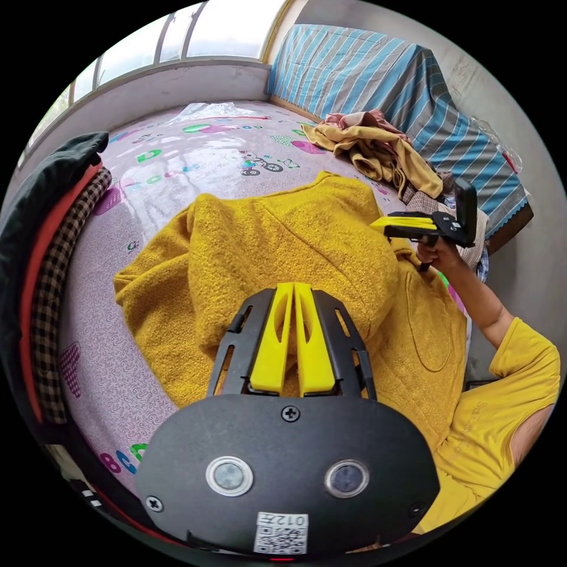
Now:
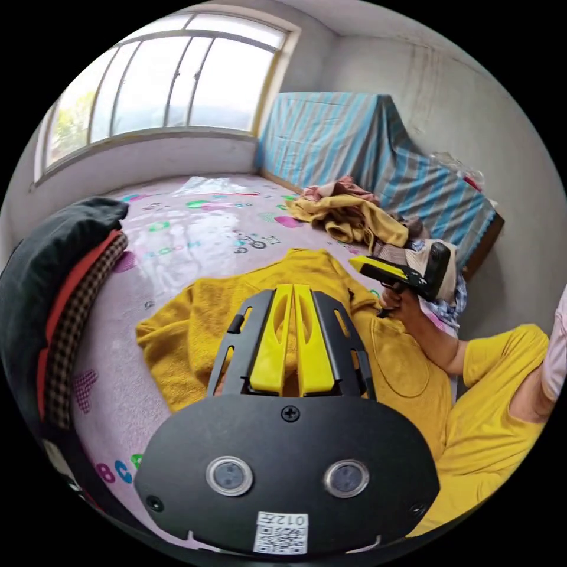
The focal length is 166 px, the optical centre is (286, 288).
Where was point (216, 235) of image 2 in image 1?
[219, 156]
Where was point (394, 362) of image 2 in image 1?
[424, 329]
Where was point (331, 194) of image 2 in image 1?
[359, 124]
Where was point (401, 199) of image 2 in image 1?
[435, 149]
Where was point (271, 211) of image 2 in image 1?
[286, 134]
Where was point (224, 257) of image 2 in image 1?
[230, 180]
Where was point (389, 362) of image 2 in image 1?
[420, 329]
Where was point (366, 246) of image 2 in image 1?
[395, 189]
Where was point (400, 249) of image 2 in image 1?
[433, 200]
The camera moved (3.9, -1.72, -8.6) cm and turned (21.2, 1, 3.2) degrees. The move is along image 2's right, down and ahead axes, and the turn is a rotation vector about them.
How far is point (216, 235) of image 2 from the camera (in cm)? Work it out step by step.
Same point in image 1: (219, 156)
Lens distortion: too large to triangulate
Depth ≈ 55.7 cm
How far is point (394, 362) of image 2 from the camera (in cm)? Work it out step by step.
Same point in image 1: (424, 329)
Lens distortion: too large to triangulate
Depth ≈ 32.0 cm
